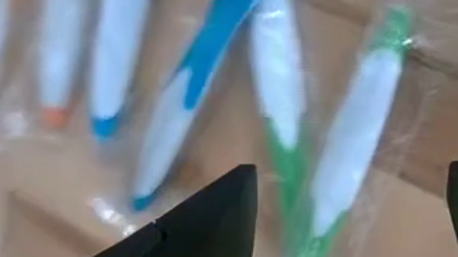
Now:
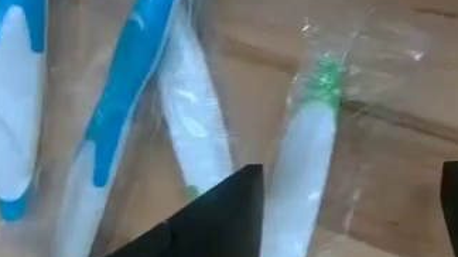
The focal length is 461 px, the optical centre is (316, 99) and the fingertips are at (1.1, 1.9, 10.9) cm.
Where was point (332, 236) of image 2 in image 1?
[384, 175]
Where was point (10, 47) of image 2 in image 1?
out of view
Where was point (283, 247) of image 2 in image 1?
[341, 174]
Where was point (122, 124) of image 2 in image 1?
[217, 55]
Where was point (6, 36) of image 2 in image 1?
out of view
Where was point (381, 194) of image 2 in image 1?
[432, 140]
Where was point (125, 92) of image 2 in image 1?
[223, 26]
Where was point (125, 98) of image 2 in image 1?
[223, 31]
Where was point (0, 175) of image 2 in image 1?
[99, 95]
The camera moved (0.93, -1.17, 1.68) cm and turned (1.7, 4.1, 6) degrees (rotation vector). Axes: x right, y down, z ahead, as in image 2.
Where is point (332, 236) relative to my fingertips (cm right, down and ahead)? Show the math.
Same point in image 1: (384, 175)
Lens distortion: small
Corrected for the turn = (384, 175) rotated by (-1.7, -4.1, -6) degrees = (359, 183)
Shift in y = 183 - 236 = -53 px
Pixels from centre = 183 - 99 = 84 px
Depth = (focal length × move down - pixels from centre × move ahead) / shift = (461 × (-1.17) - 84 × 1.68) / (-53) = (-539.37 - 141.12) / (-53) = -680.49 / (-53) = 12.8 cm
Right of the camera = (x - centre x) × depth / focal length = (332 - 316) × 12.8 / 461 = 0.4 cm
Down from the camera = (y - centre y) × depth / focal length = (236 - 99) × 12.8 / 461 = 3.8 cm
From the fingertips = (right, down, depth) - fingertips = (0.4, 3.8, 12.8) - (1.1, 1.9, 10.9) = (-0.7, 1.9, 1.9) cm
Between the fingers? no
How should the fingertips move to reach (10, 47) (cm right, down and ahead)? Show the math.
Same point in image 1: out of view, so can't triangulate
Depth by eye ≈ 12.1 cm
Right of the camera = (x - centre x) × depth / focal length = (10 - 316) × 12.1 / 461 = -8.0 cm
Down from the camera = (y - centre y) × depth / focal length = (47 - 99) × 12.1 / 461 = -1.4 cm
From the fingertips = (right, down, depth) - fingertips = (-8.0, -1.4, 12.1) - (1.1, 1.9, 10.9) = (-9.1, -3.3, 1.2) cm
Between the fingers? no
